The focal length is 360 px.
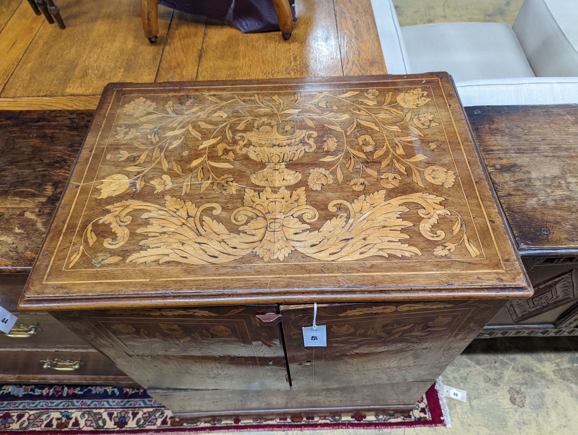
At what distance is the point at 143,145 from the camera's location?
82 cm

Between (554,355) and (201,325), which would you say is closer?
(201,325)

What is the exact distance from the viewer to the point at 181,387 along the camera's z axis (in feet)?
3.34

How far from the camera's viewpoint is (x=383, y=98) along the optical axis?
2.94 feet

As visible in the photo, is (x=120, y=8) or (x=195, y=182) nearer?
(x=195, y=182)

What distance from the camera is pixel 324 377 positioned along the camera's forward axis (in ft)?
3.11

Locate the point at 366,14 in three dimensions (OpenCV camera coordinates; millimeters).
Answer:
(280, -734, 1286)

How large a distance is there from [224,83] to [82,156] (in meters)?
0.39

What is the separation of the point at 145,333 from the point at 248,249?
1.01 feet

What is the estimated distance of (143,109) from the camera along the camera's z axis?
888 millimetres

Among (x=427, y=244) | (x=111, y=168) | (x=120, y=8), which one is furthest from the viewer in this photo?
(x=120, y=8)

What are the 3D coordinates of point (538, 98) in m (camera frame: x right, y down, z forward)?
(0.71, -0.34, 1.01)

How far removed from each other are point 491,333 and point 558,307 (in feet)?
0.71

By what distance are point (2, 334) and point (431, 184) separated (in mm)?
1242

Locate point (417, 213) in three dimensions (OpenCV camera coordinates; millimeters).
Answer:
(249, -9, 693)

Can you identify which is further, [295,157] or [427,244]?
[295,157]

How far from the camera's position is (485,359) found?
134 centimetres

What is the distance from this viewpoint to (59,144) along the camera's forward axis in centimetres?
93

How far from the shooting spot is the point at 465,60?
148 cm

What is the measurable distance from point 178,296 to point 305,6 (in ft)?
3.86

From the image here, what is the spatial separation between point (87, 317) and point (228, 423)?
80cm

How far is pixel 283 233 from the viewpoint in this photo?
26.6 inches

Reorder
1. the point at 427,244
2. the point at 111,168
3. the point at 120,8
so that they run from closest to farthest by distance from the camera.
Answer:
the point at 427,244 → the point at 111,168 → the point at 120,8
